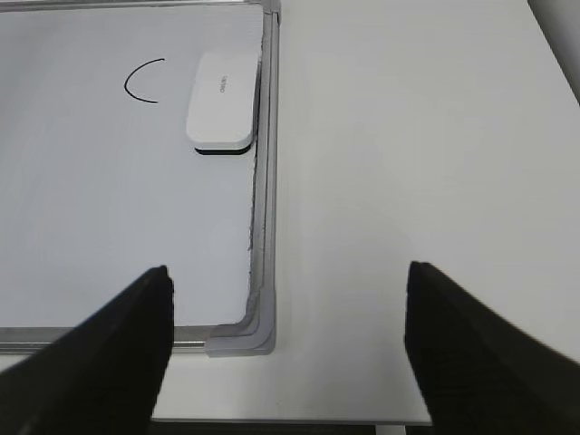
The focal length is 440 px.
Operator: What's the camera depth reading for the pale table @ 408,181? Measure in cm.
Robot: 40.5
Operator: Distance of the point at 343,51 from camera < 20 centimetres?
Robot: No.
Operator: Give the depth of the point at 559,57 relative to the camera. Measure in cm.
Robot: 52.0
